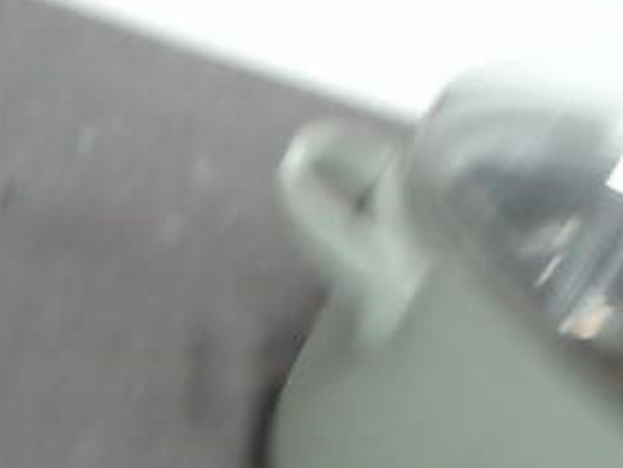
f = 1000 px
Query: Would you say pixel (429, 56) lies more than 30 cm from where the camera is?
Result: yep
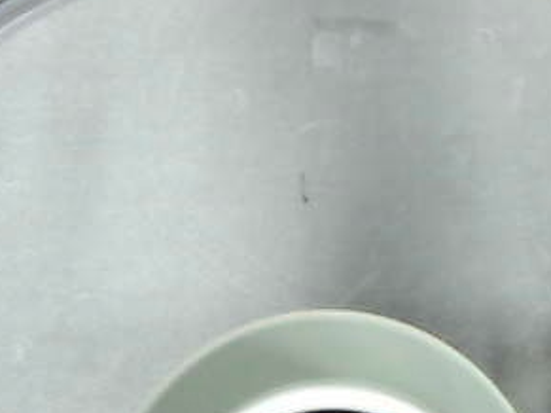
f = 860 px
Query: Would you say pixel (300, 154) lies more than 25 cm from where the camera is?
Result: yep
